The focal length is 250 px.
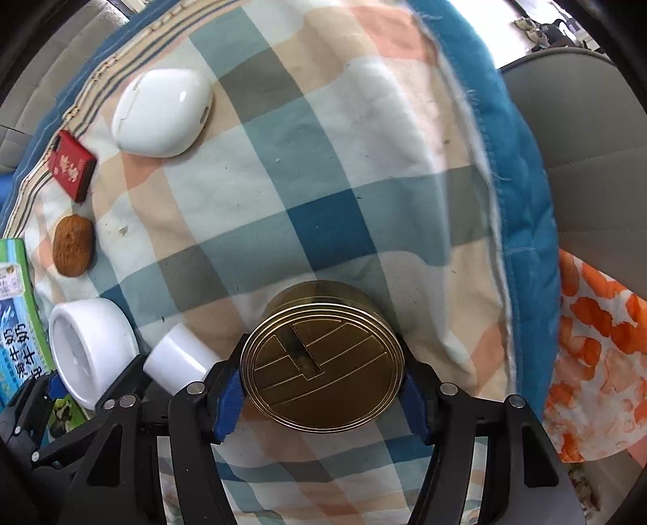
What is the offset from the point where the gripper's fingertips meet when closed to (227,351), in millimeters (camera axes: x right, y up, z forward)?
(-62, -13, 13)

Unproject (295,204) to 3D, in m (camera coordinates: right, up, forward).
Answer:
(-0.013, 0.034, 0.116)

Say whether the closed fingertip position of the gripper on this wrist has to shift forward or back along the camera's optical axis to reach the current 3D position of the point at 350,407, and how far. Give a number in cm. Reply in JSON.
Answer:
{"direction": "back", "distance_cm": 3.0}

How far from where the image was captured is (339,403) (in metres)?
0.099

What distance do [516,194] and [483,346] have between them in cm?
9.3

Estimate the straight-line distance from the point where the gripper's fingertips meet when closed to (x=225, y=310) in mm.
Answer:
60

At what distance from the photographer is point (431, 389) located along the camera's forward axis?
0.075 metres

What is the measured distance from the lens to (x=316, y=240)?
0.120m

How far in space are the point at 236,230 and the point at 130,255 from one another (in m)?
0.088

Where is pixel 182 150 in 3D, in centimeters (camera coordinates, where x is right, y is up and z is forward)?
(-7.5, 6.6, 10.4)

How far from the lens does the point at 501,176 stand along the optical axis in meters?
0.096

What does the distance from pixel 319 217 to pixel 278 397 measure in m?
0.086

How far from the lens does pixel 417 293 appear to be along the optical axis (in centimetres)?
11.7

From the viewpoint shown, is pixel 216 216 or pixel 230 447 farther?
pixel 230 447

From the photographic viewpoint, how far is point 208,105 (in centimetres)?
9.6

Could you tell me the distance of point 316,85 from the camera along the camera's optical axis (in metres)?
0.094

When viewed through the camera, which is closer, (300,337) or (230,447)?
(300,337)

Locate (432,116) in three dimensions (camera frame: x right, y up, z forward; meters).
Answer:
(0.053, 0.076, 0.093)

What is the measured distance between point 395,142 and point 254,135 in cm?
6.7

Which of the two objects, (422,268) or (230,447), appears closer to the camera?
(422,268)

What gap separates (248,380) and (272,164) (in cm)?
10.0

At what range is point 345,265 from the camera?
122mm

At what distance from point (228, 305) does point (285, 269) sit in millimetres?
42

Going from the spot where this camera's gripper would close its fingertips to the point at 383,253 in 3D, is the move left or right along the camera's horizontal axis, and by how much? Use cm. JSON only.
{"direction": "right", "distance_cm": 2.8}

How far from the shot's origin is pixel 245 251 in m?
0.125
